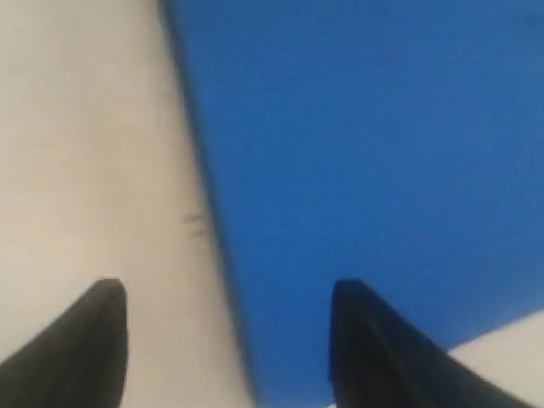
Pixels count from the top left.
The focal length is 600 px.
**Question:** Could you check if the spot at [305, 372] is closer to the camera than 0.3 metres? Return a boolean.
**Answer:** True

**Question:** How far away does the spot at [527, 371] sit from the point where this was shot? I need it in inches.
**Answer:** 8.5

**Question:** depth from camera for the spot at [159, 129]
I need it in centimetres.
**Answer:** 14.5

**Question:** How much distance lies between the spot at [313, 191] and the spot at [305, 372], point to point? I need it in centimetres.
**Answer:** 5.2

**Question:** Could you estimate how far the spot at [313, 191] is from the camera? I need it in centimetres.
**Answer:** 16.7

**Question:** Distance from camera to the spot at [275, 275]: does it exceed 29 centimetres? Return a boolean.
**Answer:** False

